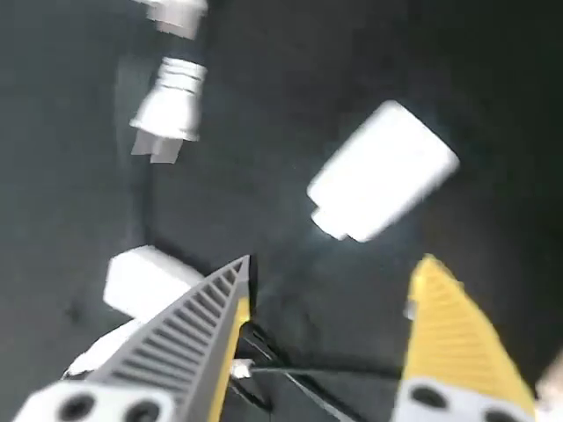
To get the rounded white adaptor more centred, should the arm rotate the camera a bit right?
Answer:
Yes
To tow the rounded white adaptor toward the nearer side edge of the picture, do you pull it right?
Answer:
Yes
